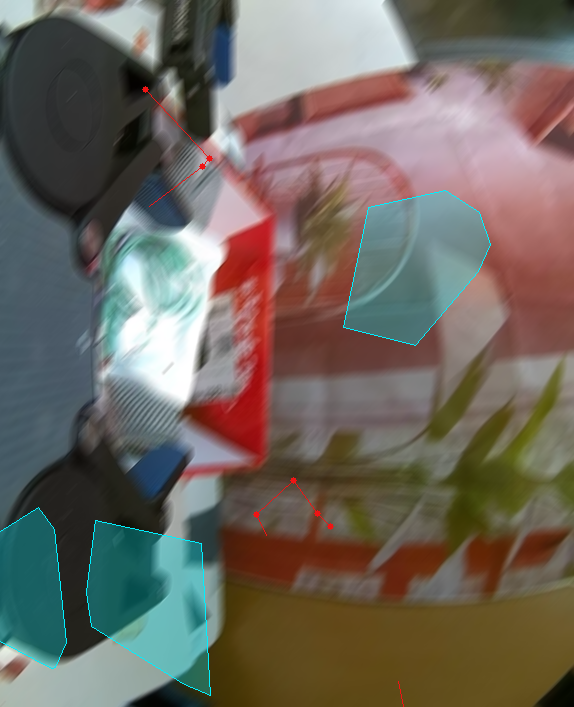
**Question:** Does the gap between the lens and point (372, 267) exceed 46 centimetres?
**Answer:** yes

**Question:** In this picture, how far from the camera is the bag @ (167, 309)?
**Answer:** 24.9 centimetres

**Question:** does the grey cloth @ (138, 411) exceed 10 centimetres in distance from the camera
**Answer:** yes

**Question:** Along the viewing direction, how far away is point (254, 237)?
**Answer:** 41.6 centimetres

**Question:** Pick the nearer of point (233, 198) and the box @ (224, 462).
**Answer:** the box @ (224, 462)

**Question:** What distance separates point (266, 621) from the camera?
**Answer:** 43.7 centimetres

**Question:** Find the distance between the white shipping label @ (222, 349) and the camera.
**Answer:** 38.7 centimetres

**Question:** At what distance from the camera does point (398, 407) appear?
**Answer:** 49.3 centimetres

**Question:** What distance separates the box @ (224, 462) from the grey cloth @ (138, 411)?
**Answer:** 12.2 centimetres

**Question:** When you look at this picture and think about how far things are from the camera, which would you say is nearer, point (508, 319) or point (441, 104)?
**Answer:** point (508, 319)

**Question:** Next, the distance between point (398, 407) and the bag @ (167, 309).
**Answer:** 40.1 centimetres

